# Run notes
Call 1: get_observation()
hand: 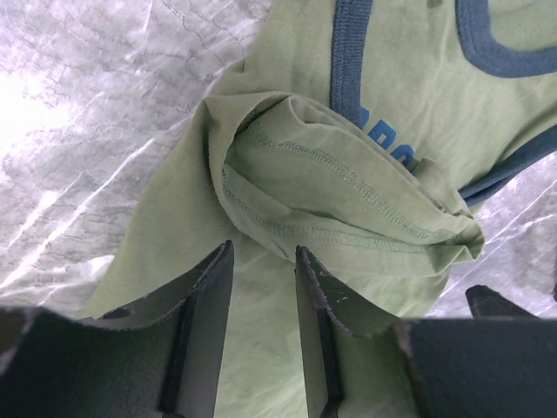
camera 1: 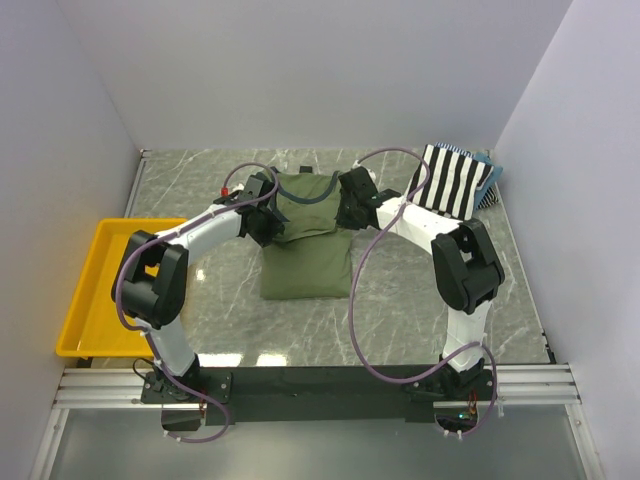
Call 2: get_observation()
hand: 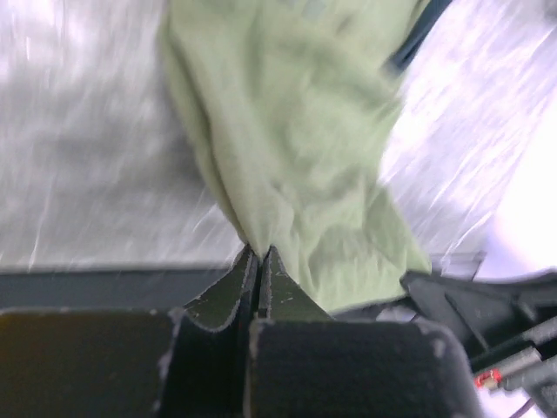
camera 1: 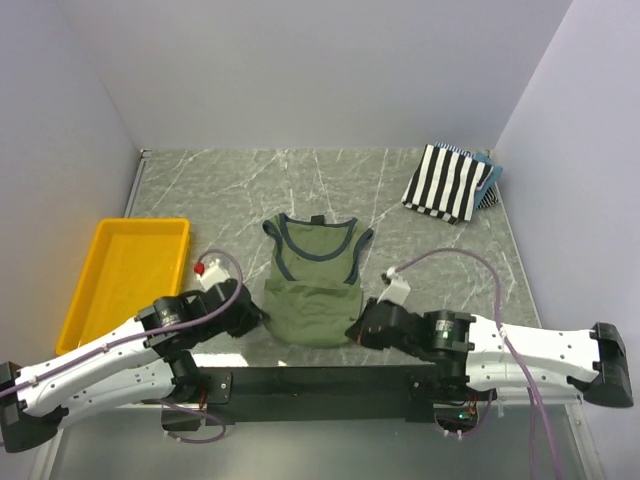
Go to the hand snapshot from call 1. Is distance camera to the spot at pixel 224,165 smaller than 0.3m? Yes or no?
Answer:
yes
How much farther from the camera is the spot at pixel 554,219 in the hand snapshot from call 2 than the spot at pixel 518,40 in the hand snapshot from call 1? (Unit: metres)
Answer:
0.410
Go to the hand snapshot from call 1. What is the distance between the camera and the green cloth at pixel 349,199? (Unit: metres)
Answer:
0.190
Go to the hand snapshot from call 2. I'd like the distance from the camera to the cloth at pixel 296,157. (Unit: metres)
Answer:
0.290
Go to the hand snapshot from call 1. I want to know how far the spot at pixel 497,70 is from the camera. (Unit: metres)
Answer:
0.218
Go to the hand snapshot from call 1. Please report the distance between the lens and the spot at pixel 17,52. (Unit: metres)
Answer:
0.125
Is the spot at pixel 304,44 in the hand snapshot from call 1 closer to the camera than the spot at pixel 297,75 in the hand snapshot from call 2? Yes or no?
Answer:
yes
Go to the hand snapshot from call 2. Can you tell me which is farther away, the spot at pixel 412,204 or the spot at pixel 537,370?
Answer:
spot at pixel 412,204
